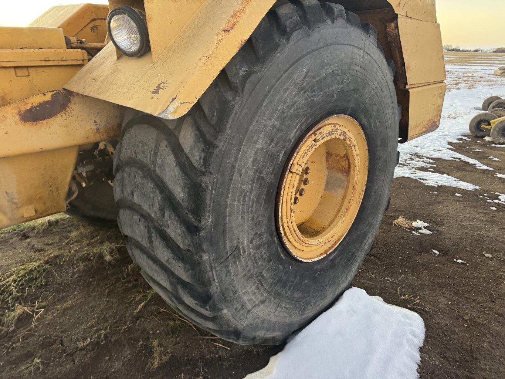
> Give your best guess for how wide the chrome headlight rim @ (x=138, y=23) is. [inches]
Something like 7.9 inches.
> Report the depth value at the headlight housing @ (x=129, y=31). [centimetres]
About 174.2 centimetres.
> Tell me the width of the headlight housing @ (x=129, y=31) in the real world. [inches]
Looks like 8.0 inches.
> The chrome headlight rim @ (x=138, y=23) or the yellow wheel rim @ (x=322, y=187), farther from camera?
I think the yellow wheel rim.
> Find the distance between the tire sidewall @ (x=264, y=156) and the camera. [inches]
It's about 74.5 inches away.
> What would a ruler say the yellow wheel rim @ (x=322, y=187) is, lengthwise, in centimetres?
My estimate is 82.7 centimetres.
